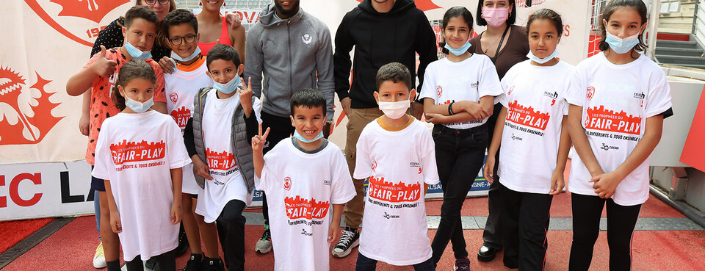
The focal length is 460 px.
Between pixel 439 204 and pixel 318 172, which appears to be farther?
pixel 439 204

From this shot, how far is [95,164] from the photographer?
255 centimetres

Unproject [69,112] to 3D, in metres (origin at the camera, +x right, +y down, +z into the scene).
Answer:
(-2.62, -0.21, 4.28)

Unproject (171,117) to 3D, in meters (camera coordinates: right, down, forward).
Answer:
(-1.05, -0.11, 2.67)

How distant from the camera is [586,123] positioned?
2439 mm

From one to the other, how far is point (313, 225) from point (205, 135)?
0.88 m

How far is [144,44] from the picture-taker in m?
2.77

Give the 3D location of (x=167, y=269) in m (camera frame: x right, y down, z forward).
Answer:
(-1.12, 0.81, 2.81)

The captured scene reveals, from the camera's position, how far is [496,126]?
9.29 feet

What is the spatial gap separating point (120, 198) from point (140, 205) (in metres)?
0.11

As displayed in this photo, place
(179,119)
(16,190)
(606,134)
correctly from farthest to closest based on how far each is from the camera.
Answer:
(16,190) > (179,119) > (606,134)

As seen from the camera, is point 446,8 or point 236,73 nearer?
point 236,73

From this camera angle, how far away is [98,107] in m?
2.78

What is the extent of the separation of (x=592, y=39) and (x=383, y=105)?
3.49 m

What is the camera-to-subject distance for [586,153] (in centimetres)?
241

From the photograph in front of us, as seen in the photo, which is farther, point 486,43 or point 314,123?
point 486,43

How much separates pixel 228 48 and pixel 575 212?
2.16 metres

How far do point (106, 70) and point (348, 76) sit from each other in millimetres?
1619

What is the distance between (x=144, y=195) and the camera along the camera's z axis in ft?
8.46

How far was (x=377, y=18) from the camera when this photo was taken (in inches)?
127

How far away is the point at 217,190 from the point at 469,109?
1.56 metres

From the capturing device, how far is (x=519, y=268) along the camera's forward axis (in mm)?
2811

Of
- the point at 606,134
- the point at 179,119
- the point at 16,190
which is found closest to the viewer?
the point at 606,134
